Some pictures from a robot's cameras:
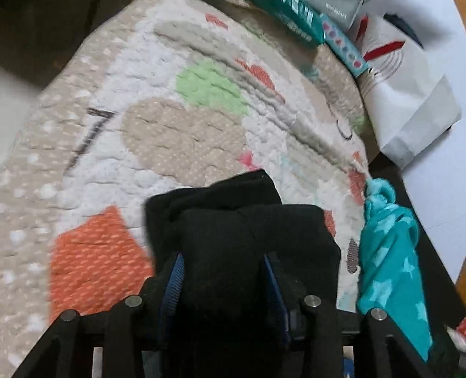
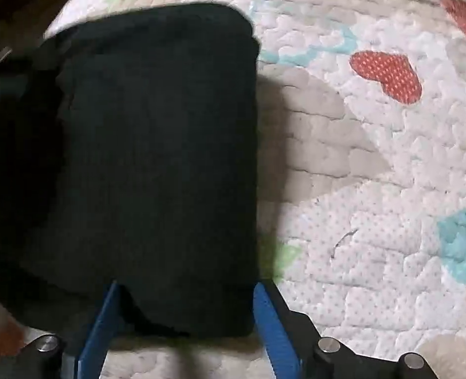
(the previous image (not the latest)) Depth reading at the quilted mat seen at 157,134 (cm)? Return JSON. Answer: {"estimate_cm": 17.5}
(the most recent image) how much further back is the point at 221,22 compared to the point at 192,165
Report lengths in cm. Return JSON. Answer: {"estimate_cm": 2.0}
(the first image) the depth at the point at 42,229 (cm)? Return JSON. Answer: {"estimate_cm": 10.8}
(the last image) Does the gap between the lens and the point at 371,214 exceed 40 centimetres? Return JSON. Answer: {"estimate": false}
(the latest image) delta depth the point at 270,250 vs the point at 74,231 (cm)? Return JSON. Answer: {"estimate_cm": 2.7}
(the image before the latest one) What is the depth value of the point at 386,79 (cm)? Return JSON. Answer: {"estimate_cm": 49.0}
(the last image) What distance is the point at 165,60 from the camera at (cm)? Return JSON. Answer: {"estimate_cm": 15.1}
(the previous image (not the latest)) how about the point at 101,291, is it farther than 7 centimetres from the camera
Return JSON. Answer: {"estimate": true}
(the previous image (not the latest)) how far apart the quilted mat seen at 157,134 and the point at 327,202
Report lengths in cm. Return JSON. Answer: {"estimate_cm": 29.1}
